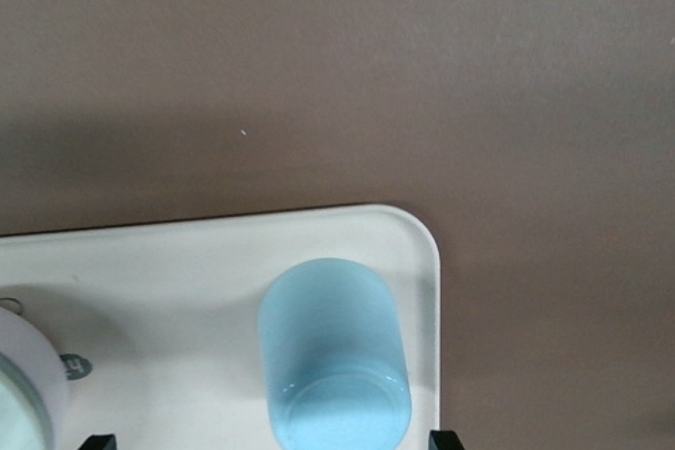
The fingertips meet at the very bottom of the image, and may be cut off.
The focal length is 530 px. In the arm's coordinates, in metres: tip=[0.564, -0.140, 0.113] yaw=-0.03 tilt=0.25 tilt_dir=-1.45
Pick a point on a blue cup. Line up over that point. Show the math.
Blue cup: at (330, 334)
Spot straight below the gripper: (278, 372)
Offset right in the picture ≈ 0.022 m
Offset up in the picture ≈ 0.009 m
Picture right, in the arm's axes = (cos(yaw), sin(yaw)) = (cos(-0.03), sin(-0.03)) = (1.000, -0.030)
Picture up, in the arm's axes = (-sin(yaw), cos(yaw)) = (0.030, 1.000)
Move = offset right × picture right + offset up × picture up = 0.022 × (1.000, -0.030) + 0.009 × (0.030, 1.000) = (0.022, 0.008) m
New position = tip + move = (0.564, -0.140) + (0.022, 0.008) = (0.586, -0.132) m
Distance to move = √(0.022² + 0.008²) = 0.023 m
Lined up already (within 0.02 m)? 0.023 ≥ 0.02, so no
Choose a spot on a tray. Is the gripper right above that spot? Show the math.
Tray: at (147, 307)
Spot straight below the gripper: (278, 372)
Offset right in the picture ≈ -0.070 m
Offset up in the picture ≈ -0.007 m (measured parallel to the ground, though from here the point appears above the landing spot)
Picture right, in the arm's axes = (cos(yaw), sin(yaw)) = (cos(-0.03), sin(-0.03)) = (1.000, -0.030)
Picture up, in the arm's axes = (-sin(yaw), cos(yaw)) = (0.030, 1.000)
Move = offset right × picture right + offset up × picture up = -0.070 × (1.000, -0.030) + (-0.007) × (0.030, 1.000) = (-0.070, -0.005) m
New position = tip + move = (0.564, -0.140) + (-0.070, -0.005) = (0.494, -0.145) m
Distance to move = √((-0.070)² + (-0.005)²) = 0.070 m
Lined up (within 0.02 m)? 0.070 ≥ 0.02, so no
